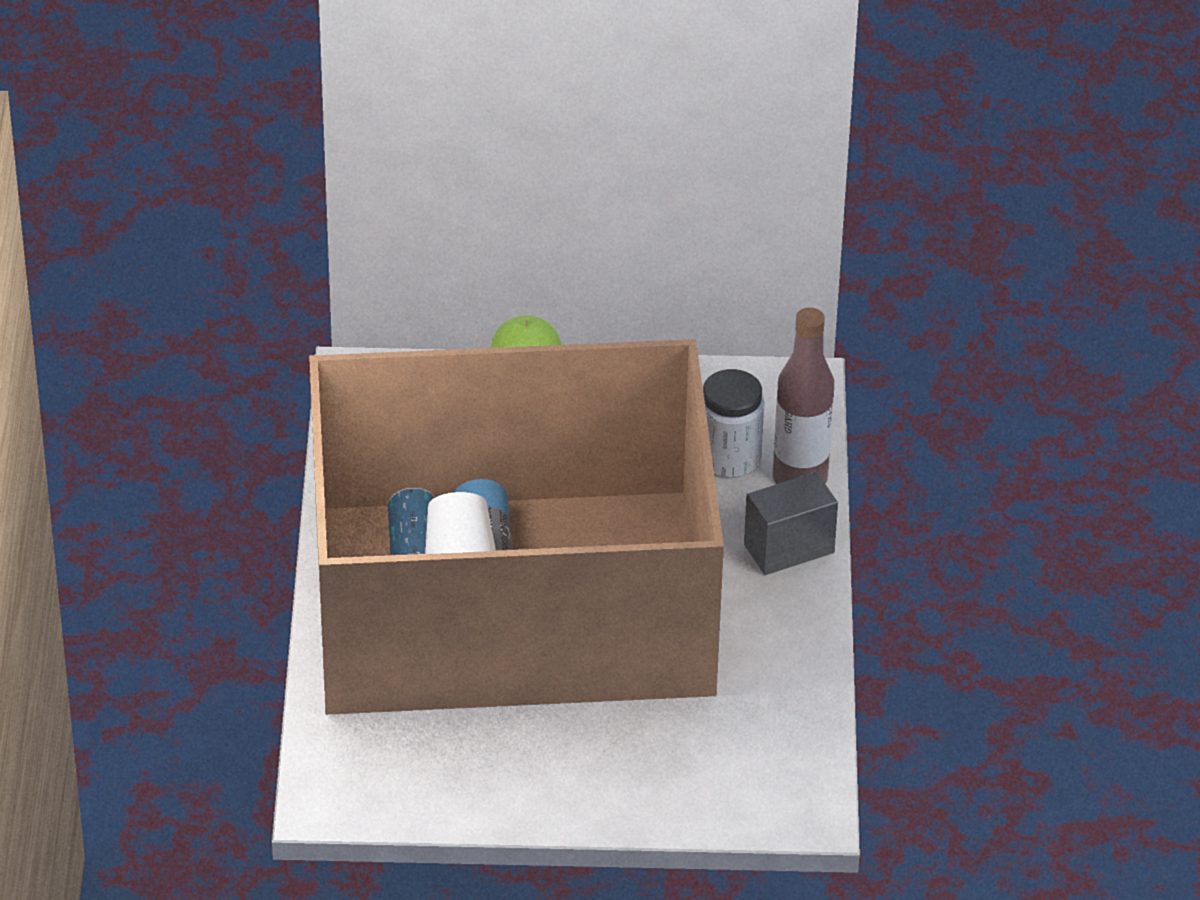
1. Between the block at [790, 523] and the spot at pixel [974, 431], what's the distance? Don't use digits.
Five feet.
2. i need the depth for the bottle at [804, 404]
Don't use digits.
Sixteen feet.
3. What distance separates the block at [790, 523] from the camera? Don't use digits.
Sixteen feet.
4. What distance is the jar at [734, 421] from the camera at? Don't use digits.
Sixteen feet.
5. How far away from the viewer does the spot at pixel [460, 639] sit? Don't use digits.
Fifteen feet.
6. Compared with the spot at pixel [423, 443], is the spot at pixel [1182, 495] closer to the camera?
No.
